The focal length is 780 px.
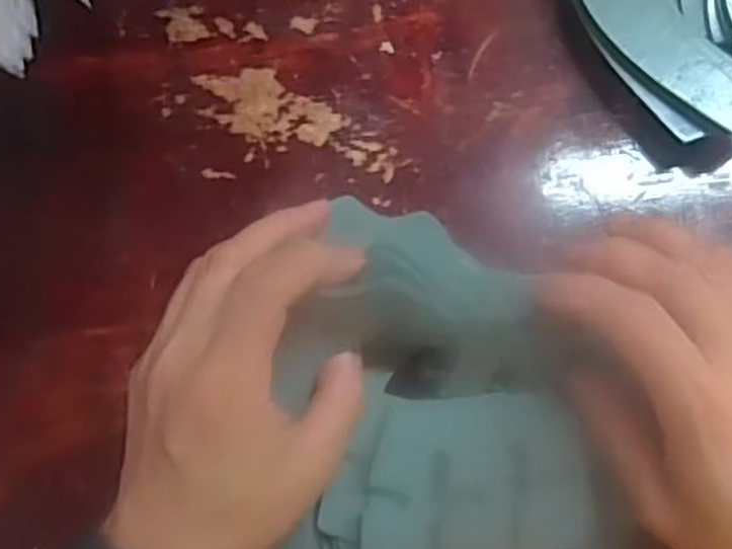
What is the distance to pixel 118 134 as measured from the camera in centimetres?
38.0

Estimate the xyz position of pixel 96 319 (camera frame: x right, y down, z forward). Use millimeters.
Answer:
(-116, 18, 372)

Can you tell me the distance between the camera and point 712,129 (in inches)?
12.29

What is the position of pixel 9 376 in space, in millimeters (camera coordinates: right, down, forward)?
(-151, 42, 372)

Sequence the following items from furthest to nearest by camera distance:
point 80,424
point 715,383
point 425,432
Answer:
point 80,424
point 425,432
point 715,383

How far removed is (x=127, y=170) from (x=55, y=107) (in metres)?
0.047

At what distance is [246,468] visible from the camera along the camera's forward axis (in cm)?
26.1

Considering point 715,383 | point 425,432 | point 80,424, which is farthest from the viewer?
point 80,424

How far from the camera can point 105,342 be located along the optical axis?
369 mm

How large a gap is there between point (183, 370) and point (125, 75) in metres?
0.184

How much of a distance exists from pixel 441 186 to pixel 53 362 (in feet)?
0.610

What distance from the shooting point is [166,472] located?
0.872 ft

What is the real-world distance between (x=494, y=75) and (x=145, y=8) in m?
0.174

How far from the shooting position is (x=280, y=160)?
1.208 feet

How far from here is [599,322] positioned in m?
0.238

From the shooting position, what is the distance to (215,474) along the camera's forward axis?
25.6cm

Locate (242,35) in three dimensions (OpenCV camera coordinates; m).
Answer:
(-0.057, -0.115, 0.379)

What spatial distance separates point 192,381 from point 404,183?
0.472ft

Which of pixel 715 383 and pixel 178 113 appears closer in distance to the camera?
pixel 715 383

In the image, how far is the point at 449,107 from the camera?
0.358 meters

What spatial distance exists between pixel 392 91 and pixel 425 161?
0.123 feet

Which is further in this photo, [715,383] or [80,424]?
[80,424]
